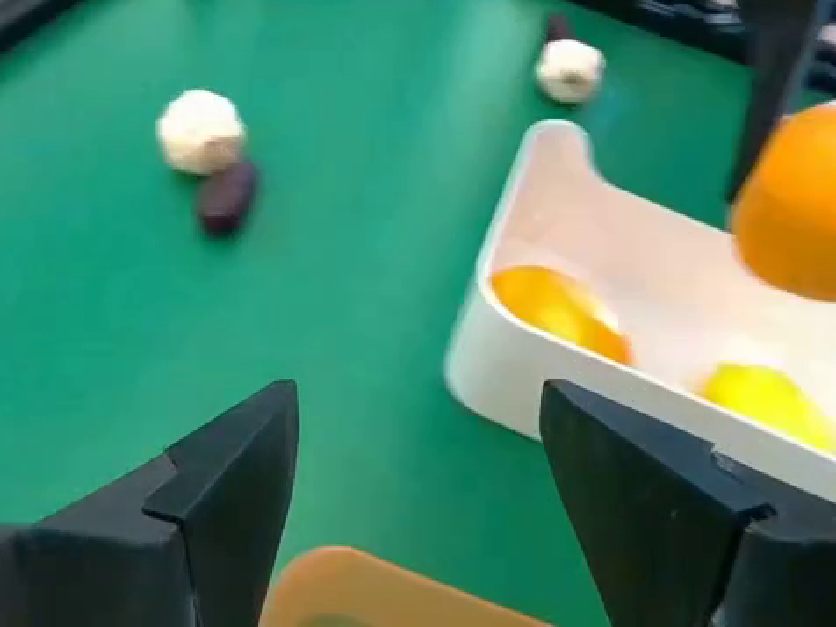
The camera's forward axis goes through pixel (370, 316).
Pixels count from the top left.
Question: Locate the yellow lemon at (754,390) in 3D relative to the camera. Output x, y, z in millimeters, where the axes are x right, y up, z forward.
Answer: 175, -34, 257

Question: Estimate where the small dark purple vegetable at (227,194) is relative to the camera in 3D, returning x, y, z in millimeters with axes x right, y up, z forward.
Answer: -75, 64, 300

